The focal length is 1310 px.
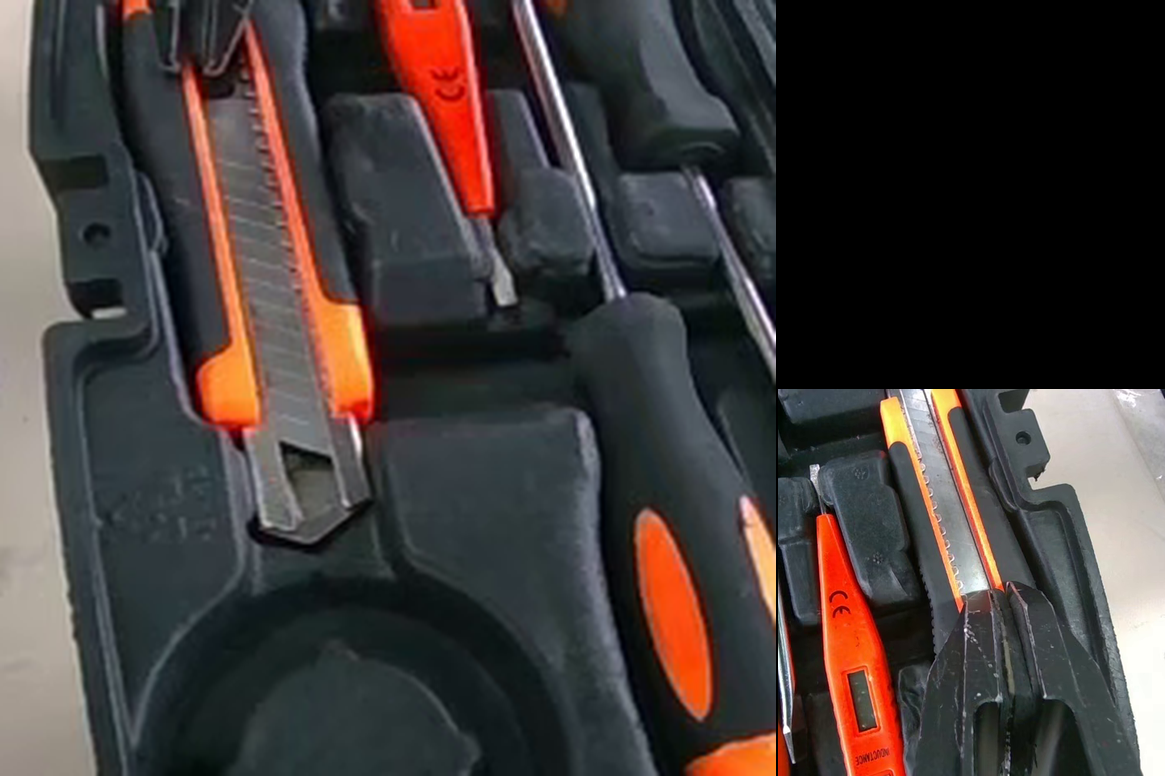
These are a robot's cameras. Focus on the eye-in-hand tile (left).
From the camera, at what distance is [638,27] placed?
252 millimetres

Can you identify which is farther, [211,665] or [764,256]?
[764,256]

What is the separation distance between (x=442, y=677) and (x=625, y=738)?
26 millimetres

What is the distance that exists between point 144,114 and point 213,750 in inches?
4.52

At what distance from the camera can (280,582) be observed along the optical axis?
0.196 m

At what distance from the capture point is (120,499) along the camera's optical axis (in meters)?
0.193

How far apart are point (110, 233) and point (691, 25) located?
126 millimetres

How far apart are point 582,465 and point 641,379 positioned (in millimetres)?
20

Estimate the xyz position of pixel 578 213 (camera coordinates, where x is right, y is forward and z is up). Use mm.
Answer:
(34, 232, 31)

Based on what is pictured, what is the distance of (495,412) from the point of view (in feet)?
0.698

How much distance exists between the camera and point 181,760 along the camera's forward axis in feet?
0.591

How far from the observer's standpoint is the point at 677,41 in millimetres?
255

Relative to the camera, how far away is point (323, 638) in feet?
0.632

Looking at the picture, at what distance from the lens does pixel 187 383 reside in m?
0.209

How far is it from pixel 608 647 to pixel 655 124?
10.1 cm

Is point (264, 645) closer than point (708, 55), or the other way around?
point (264, 645)

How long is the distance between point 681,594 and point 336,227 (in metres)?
0.084

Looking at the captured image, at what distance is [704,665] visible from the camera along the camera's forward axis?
7.55 inches

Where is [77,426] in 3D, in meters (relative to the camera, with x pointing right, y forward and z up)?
(-0.046, 0.194, -0.005)

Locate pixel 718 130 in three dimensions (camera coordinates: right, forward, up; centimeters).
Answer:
(6.1, 24.1, 4.8)
